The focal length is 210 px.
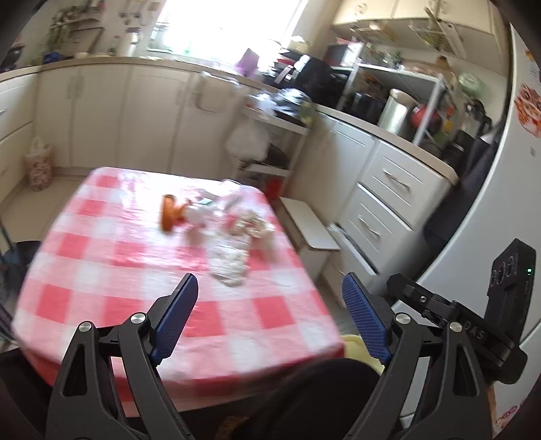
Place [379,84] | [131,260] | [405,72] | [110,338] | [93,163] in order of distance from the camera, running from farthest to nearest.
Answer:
1. [379,84]
2. [93,163]
3. [405,72]
4. [131,260]
5. [110,338]

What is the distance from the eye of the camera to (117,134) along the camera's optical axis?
0.913 metres

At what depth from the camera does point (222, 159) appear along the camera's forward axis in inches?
49.29

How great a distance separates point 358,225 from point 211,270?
704mm

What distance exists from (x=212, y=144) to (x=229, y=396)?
4.033 feet

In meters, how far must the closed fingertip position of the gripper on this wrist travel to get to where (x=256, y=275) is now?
0.229

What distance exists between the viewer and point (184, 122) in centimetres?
104.0

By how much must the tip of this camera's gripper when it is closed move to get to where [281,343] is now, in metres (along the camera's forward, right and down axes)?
(0.120, 0.018, 0.134)

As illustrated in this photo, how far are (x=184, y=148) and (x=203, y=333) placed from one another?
1.157m

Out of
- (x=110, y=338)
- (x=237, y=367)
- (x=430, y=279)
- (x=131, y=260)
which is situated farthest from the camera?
(x=430, y=279)

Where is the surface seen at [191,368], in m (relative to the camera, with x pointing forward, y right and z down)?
(0.180, -0.088, 0.168)

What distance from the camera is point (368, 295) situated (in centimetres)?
8.8

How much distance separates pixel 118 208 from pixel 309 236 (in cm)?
70.1

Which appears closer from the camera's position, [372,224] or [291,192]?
[372,224]

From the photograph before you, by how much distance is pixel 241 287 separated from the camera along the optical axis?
1.041 feet

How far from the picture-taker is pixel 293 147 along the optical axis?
4.106ft

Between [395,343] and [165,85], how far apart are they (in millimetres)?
1287

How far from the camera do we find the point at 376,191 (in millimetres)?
763

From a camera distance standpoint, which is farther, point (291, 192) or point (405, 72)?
point (291, 192)

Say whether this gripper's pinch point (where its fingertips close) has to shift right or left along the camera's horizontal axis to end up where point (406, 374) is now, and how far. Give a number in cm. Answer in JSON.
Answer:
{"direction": "right", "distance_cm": 4.3}

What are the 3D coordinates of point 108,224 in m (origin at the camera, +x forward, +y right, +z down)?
(0.300, -0.296, 0.009)

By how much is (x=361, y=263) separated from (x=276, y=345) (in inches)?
24.89

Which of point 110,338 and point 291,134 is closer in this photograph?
point 110,338

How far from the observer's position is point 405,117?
0.819 metres

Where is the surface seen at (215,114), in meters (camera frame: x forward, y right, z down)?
(1.070, -0.307, -0.607)

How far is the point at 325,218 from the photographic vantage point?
1032mm

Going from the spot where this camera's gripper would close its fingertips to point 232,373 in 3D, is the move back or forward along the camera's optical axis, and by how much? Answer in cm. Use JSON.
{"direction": "forward", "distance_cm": 6.2}
